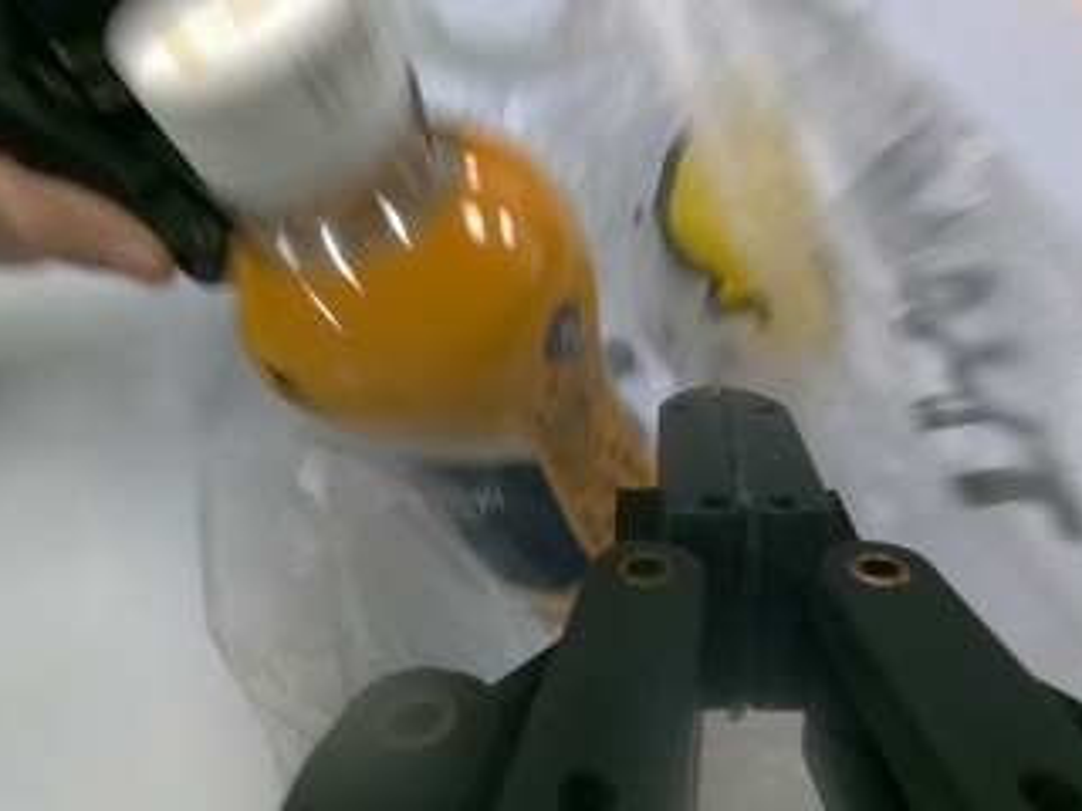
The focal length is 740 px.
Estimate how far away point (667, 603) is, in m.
0.067
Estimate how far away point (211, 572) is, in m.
0.243
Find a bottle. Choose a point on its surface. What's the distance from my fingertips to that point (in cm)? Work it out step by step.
Where the fingertips would meet: at (709, 447), depth ≈ 11.2 cm
Bottle: at (410, 268), depth ≈ 10.4 cm
Forward = object depth - fingertip depth = 10.4 - 11.2 = -0.8 cm
Right of the fingertips ≈ -4.3 cm
Down from the fingertips ≈ -2.6 cm
Straight-line distance = √(forward² + right² + down²) = √((-0.8)² + (-4.3)² + (-2.6)²) = 5.1 cm
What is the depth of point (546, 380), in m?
0.124
